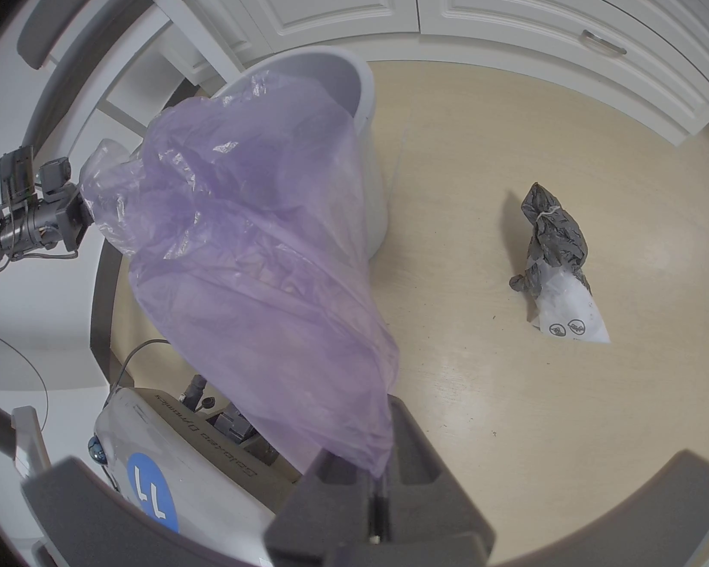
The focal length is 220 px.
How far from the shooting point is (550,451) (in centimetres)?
22.4

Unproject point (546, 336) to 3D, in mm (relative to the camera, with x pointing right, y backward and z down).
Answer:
(288, -259, 81)

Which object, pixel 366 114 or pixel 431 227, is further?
pixel 431 227

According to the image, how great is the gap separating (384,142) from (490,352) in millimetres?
413

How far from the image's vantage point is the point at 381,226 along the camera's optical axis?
31.3 centimetres

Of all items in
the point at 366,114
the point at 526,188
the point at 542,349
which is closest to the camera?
the point at 366,114

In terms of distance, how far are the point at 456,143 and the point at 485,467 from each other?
56.0 cm

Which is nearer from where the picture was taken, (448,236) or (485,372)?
(485,372)

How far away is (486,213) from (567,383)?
304 millimetres

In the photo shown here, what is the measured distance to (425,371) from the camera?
0.307 m

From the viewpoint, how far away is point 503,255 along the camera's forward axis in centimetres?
29.7

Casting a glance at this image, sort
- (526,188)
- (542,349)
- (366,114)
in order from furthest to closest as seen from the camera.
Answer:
(526,188) > (542,349) > (366,114)

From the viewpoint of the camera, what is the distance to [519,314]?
27.8 cm

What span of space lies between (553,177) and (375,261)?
359 millimetres

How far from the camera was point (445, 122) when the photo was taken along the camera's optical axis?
0.353 m

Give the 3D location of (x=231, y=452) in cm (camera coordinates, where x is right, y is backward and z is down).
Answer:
(-13.4, -18.5, 17.7)

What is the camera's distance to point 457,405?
28.5 centimetres

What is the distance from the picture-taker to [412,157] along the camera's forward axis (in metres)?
0.363

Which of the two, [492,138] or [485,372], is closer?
[485,372]

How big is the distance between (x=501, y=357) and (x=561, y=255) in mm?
170

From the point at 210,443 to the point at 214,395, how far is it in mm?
245

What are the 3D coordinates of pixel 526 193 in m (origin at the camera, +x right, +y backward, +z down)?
(0.288, -0.295, -0.154)

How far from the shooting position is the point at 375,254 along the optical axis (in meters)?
0.357
